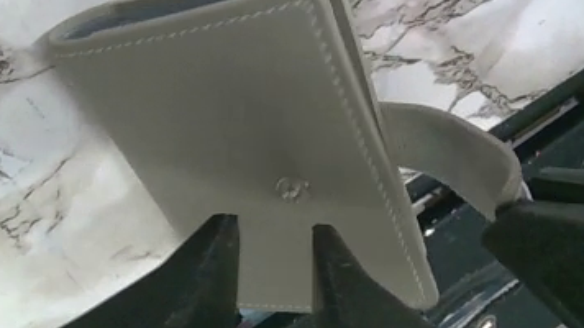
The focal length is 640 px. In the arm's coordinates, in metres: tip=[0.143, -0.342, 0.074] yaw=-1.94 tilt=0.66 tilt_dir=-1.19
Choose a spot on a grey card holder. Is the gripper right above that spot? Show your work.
Grey card holder: pixel (243, 127)
Where the gripper would land: (222, 191)
Error right in the picture ≈ 0.002 m
Error up in the picture ≈ 0.021 m
Picture right, in the arm's axes = (cos(yaw), sin(yaw)) = (cos(-1.94), sin(-1.94)) = (-0.361, -0.933)
Picture up, in the arm's axes = (-sin(yaw), cos(yaw)) = (0.933, -0.361)
Move = error right × picture right + error up × picture up = 0.002 × (-0.361, -0.933) + 0.021 × (0.933, -0.361) = (0.019, -0.009) m
Goal = tip + move = (0.143, -0.342) + (0.019, -0.009) = (0.162, -0.351) m
Distance to move = √(0.019² + (-0.009)²) = 0.021 m
Lined up (within 0.02 m)? 0.021 ≥ 0.02, so no
